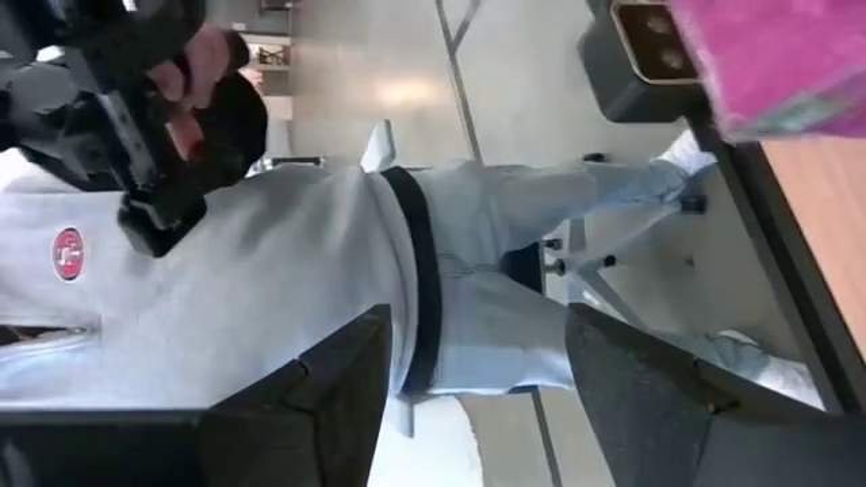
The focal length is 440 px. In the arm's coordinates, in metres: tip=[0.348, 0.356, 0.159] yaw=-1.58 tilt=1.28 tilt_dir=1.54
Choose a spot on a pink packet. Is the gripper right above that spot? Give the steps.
Pink packet: pixel (777, 48)
Spot straight below the gripper: (864, 259)
Error right in the image ≈ 0.039 m (as if seen from straight overhead; perspective puts the point's pixel left of the landing spot)
Error up in the image ≈ 0.060 m
Image right, in the arm's axes = (cos(yaw), sin(yaw)) = (cos(-1.58), sin(-1.58)) = (-0.009, -1.000)
Image up, in the arm's axes = (-sin(yaw), cos(yaw)) = (1.000, -0.009)
Move = error right * image right + error up * image up = 0.039 * (-0.009, -1.000) + 0.060 * (1.000, -0.009) = (0.060, -0.040) m
New position = tip + move = (0.348, 0.356) + (0.060, -0.040) = (0.408, 0.316) m
Length of the move = sqrt(0.060^2 + (-0.040)^2) = 0.072 m
Lined up (within 0.02 m)? 0.072 >= 0.02, so no
